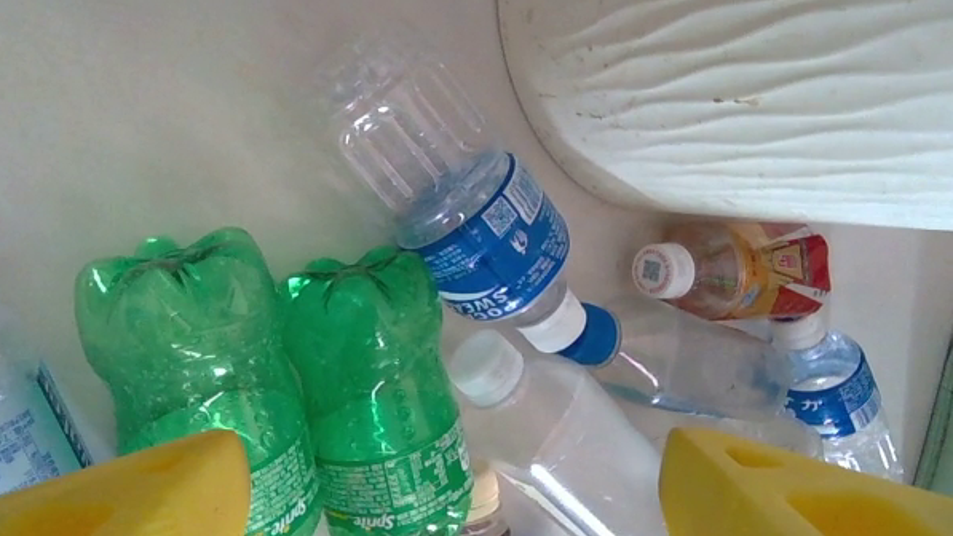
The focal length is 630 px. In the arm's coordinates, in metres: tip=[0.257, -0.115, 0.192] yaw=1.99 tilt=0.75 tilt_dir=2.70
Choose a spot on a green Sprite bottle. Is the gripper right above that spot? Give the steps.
Green Sprite bottle: pixel (177, 324)
Where the gripper would land: (229, 349)
Error right in the picture ~ -0.015 m
Error up in the picture ~ 0.009 m
Picture right, in the arm's axes = (cos(yaw), sin(yaw)) = (cos(1.99), sin(1.99)) = (-0.407, 0.913)
Picture up, in the arm's axes = (-sin(yaw), cos(yaw)) = (-0.913, -0.407)
Move = error right * picture right + error up * picture up = -0.015 * (-0.407, 0.913) + 0.009 * (-0.913, -0.407) = (-0.002, -0.017) m
Target = tip + move = (0.257, -0.115) + (-0.002, -0.017) = (0.255, -0.132) m
Distance to move = sqrt((-0.002)**2 + (-0.017)**2) = 0.017 m
Lined up (within 0.02 m)? 0.017 < 0.02, so yes
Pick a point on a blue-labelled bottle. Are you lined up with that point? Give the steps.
Blue-labelled bottle: pixel (465, 201)
Where the gripper would land: (229, 349)
Error right in the picture ~ 0.089 m
Error up in the picture ~ 0.047 m
Picture right, in the arm's axes = (cos(yaw), sin(yaw)) = (cos(1.99), sin(1.99)) = (-0.407, 0.913)
Picture up, in the arm's axes = (-sin(yaw), cos(yaw)) = (-0.913, -0.407)
Move = error right * picture right + error up * picture up = 0.089 * (-0.407, 0.913) + 0.047 * (-0.913, -0.407) = (-0.079, 0.062) m
Target = tip + move = (0.257, -0.115) + (-0.079, 0.062) = (0.178, -0.053) m
Distance to move = sqrt((-0.079)**2 + 0.062**2) = 0.100 m
Lined up (within 0.02 m)? 0.100 >= 0.02, so no
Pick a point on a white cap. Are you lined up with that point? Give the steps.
White cap: pixel (663, 265)
Where the gripper would land: (229, 349)
Error right in the picture ~ 0.236 m
Error up in the picture ~ 0.017 m
Picture right, in the arm's axes = (cos(yaw), sin(yaw)) = (cos(1.99), sin(1.99)) = (-0.407, 0.913)
Picture up, in the arm's axes = (-sin(yaw), cos(yaw)) = (-0.913, -0.407)
Move = error right * picture right + error up * picture up = 0.236 * (-0.407, 0.913) + 0.017 * (-0.913, -0.407) = (-0.112, 0.209) m
Target = tip + move = (0.257, -0.115) + (-0.112, 0.209) = (0.145, 0.094) m
Distance to move = sqrt((-0.112)**2 + 0.209**2) = 0.237 m
Lined up (within 0.02 m)? 0.237 >= 0.02, so no
